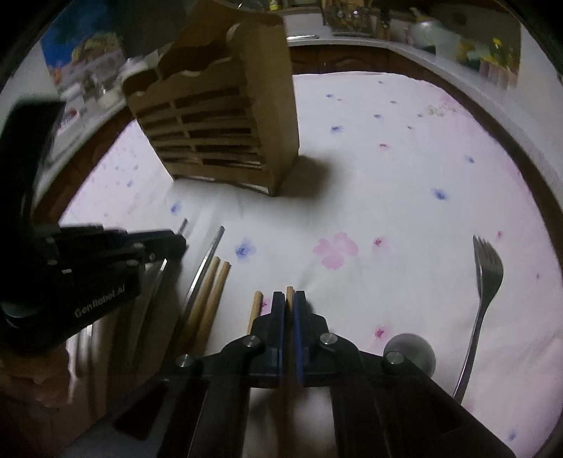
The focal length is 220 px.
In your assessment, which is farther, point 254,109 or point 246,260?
point 246,260

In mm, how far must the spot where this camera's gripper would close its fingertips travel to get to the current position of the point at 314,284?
19

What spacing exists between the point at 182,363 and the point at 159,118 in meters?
0.189

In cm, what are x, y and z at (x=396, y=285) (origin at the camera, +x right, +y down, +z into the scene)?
(6.9, 2.7, 12.1)

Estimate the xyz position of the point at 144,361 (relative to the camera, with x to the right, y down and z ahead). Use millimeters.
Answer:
(-101, 86, 114)

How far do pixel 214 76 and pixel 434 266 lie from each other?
18.8 cm

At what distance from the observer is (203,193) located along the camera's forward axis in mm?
194

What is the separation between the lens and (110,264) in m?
0.088

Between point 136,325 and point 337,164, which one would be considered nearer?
point 136,325

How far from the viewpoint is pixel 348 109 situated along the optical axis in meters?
0.254

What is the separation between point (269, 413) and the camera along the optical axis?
0.301 ft

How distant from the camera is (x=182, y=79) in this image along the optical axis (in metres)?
0.104

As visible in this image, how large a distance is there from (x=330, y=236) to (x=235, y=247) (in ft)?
0.224

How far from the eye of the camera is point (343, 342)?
0.073 meters

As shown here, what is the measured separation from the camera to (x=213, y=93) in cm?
11.1

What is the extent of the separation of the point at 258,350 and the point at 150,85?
0.194 m

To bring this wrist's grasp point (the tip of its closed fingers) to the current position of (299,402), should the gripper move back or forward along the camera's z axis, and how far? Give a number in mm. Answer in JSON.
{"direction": "back", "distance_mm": 36}

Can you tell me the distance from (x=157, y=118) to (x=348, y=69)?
42.78 inches

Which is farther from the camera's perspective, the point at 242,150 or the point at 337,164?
the point at 337,164

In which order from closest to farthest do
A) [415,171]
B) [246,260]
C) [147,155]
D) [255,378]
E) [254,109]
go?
[255,378] → [254,109] → [246,260] → [415,171] → [147,155]

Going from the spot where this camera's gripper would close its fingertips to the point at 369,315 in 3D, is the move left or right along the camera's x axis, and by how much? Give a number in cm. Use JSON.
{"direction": "right", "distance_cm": 4.8}

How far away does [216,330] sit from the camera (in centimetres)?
12.3

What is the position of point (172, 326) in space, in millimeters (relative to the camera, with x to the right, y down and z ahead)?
(-78, 58, 127)

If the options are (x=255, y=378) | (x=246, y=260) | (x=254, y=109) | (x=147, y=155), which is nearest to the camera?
(x=255, y=378)

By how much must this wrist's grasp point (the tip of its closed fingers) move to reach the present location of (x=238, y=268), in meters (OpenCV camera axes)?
(-0.033, -0.018, 0.016)

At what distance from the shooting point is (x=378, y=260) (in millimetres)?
132
